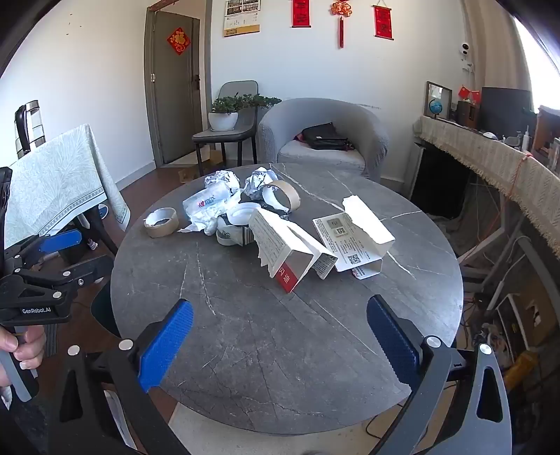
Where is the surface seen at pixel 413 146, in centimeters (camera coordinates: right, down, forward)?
(100.2, -67.1, 128.3)

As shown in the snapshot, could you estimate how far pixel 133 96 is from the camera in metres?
1.479

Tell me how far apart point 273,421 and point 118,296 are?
0.193 meters

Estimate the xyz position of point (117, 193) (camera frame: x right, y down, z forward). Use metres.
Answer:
(-0.579, -0.155, 0.599)

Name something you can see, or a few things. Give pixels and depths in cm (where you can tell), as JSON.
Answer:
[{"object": "round grey stone table", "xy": [266, 350], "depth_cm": 14.8}, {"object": "brown tape roll", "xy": [161, 222]}, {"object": "plastic bag", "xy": [210, 207], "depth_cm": 22.9}]

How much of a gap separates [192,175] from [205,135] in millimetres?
543

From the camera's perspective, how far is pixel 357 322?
0.166m

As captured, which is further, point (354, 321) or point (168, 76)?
point (168, 76)

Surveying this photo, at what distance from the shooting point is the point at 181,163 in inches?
87.09

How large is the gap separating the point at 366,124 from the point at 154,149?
2221mm

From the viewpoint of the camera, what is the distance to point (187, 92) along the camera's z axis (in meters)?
2.109

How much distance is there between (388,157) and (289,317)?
1.721 meters

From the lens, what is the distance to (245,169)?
44.9cm

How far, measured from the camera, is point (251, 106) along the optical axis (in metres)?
1.355

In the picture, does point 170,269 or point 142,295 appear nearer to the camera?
point 142,295

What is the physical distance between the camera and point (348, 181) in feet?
1.343

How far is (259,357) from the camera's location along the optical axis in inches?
5.62

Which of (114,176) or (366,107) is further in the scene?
(114,176)
